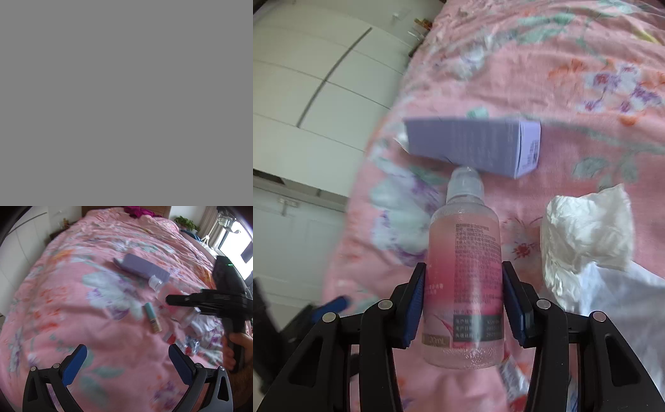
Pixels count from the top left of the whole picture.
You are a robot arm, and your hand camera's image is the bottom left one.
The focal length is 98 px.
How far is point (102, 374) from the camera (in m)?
0.11
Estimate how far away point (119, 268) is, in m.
0.21
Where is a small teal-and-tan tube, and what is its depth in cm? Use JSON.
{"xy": [152, 319], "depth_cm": 21.8}
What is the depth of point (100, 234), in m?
0.39
